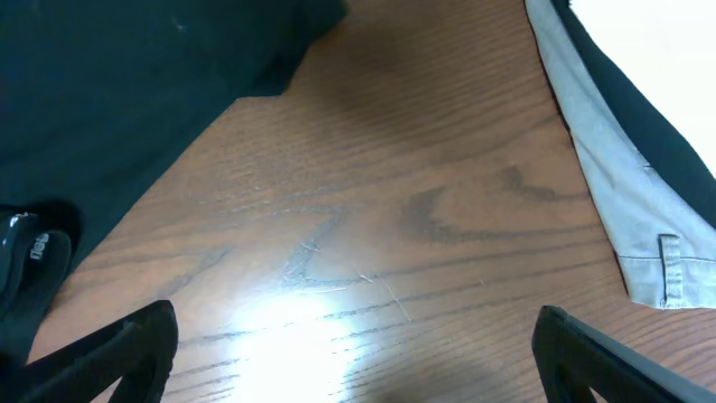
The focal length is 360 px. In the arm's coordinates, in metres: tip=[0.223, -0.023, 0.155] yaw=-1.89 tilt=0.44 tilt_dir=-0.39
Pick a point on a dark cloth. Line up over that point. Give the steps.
Dark cloth: pixel (669, 155)
Spot straight below the gripper: (347, 251)
Offset right in the image ≈ 0.206 m
Offset up in the image ≈ 0.065 m
Image right, in the arm's axes = (cos(yaw), sin(yaw)) = (cos(-1.89), sin(-1.89)) = (-0.314, -0.949)
Image up, in the arm's axes = (-sin(yaw), cos(yaw)) = (0.949, -0.314)
Move = offset right × image right + offset up × image up = 0.206 × (-0.314, -0.949) + 0.065 × (0.949, -0.314) = (-0.003, -0.216) m
New position = tip + move = (0.223, -0.023) + (-0.003, -0.216) = (0.220, -0.239) m
Length of the move = √((-0.003)² + (-0.216)²) = 0.216 m
Lined up already (within 0.02 m)? 0.216 ≥ 0.02, so no
